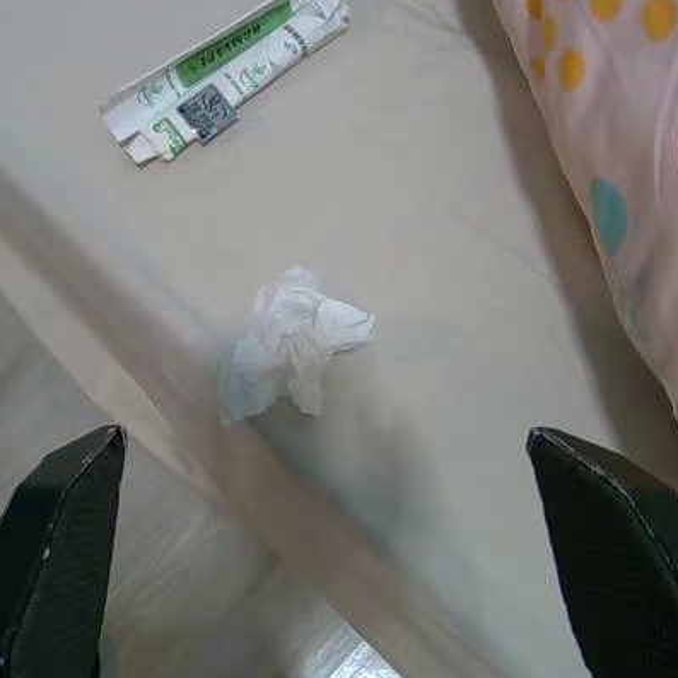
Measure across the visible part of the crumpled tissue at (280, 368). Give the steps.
Physical span ≈ 6.3 cm
Opposite edges: (249, 417), (328, 295)
Apparent span = √((328 − 249)² + (417 − 295)²) = 145 px
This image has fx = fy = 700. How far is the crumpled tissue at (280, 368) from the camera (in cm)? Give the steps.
Distance from the camera = focal length × physical span ÷ apparent span = 700 × 6.3 ÷ 145 = 30.4 cm
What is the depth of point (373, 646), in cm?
40.2
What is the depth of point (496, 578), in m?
0.28
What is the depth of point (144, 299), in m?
0.35
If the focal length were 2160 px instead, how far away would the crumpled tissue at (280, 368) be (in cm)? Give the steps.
Distance from the camera = focal length × physical span ÷ apparent span = 2160 × 6.3 ÷ 145 = 93.8 cm
